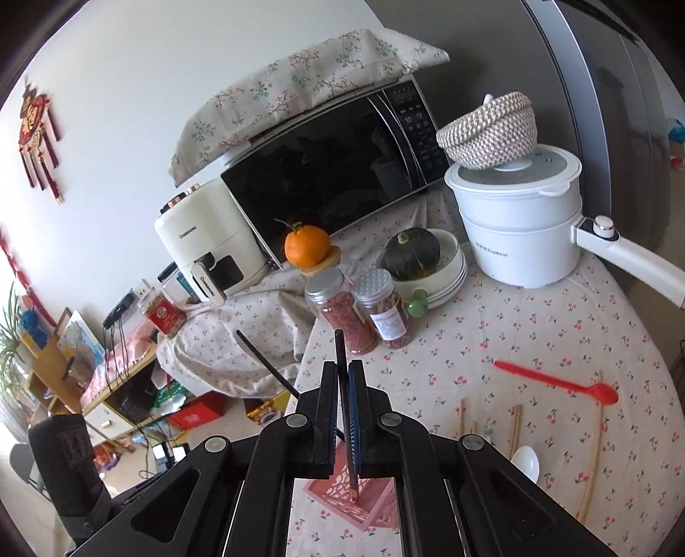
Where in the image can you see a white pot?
(518, 226)

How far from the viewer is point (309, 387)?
0.431 meters

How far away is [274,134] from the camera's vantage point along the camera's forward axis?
416mm

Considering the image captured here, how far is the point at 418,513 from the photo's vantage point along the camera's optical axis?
4.3 centimetres

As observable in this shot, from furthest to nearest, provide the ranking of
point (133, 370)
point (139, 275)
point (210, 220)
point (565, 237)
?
point (139, 275), point (133, 370), point (210, 220), point (565, 237)

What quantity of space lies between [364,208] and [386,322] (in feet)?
0.926

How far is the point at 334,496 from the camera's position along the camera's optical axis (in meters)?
0.211

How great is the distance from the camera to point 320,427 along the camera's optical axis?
7.7 cm

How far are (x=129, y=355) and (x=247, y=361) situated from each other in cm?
52.2

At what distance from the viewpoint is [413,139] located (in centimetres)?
46.0

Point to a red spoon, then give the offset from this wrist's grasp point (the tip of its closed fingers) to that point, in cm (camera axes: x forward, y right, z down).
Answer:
[556,381], offset (10.6, 25.9, 6.1)

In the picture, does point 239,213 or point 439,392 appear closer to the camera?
point 439,392

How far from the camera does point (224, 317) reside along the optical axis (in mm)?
620

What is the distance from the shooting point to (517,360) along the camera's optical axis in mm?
289

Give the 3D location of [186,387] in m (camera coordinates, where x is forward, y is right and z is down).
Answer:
(0.699, -0.504, 0.274)

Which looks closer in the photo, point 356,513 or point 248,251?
point 356,513

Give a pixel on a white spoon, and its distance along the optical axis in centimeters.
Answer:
(526, 462), 18.8 centimeters

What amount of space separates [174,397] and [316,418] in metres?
0.920

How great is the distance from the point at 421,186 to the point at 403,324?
0.329 m

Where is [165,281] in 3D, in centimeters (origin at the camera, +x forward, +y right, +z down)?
(66.1, -53.7, -5.9)
